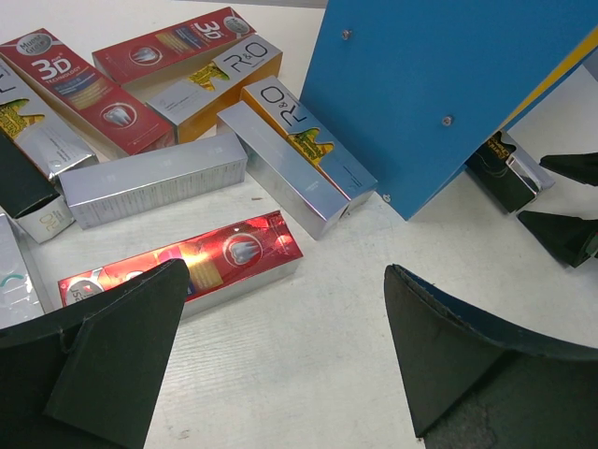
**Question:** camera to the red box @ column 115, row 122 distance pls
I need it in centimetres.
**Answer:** 36.4 cm

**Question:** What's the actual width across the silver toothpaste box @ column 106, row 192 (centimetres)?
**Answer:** 5.2 cm

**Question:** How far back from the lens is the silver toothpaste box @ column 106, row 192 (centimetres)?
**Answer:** 32.2 cm

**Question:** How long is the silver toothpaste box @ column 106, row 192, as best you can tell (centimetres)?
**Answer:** 16.4 cm

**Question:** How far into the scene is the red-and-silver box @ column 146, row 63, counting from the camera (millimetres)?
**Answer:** 408 mm

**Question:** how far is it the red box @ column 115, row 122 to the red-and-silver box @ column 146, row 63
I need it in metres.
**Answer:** 0.091 m

